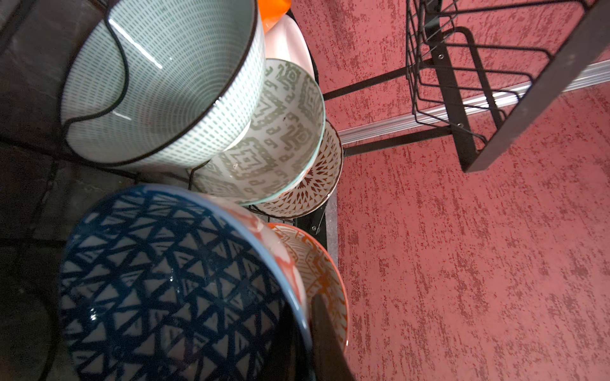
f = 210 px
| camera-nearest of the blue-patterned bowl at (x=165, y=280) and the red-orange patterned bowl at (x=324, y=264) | the blue-patterned bowl |
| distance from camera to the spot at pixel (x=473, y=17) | 43.6 centimeters |
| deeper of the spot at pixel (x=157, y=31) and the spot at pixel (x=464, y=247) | the spot at pixel (x=464, y=247) |
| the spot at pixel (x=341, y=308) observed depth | 14.6 centimeters |
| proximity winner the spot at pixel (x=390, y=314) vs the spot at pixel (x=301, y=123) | the spot at pixel (x=301, y=123) |
